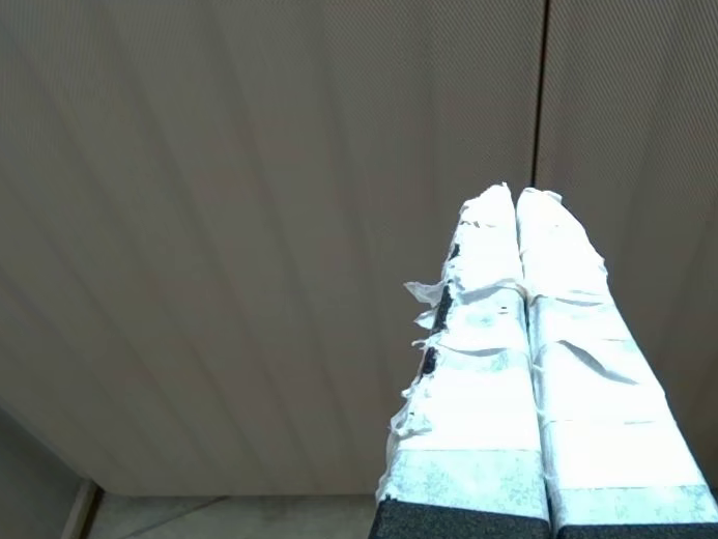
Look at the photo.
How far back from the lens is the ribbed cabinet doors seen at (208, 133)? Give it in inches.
12.5
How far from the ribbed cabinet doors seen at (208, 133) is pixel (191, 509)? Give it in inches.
22.4
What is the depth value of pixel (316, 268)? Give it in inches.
15.4
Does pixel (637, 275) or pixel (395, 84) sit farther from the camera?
pixel (637, 275)
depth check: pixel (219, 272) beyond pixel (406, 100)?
Yes.
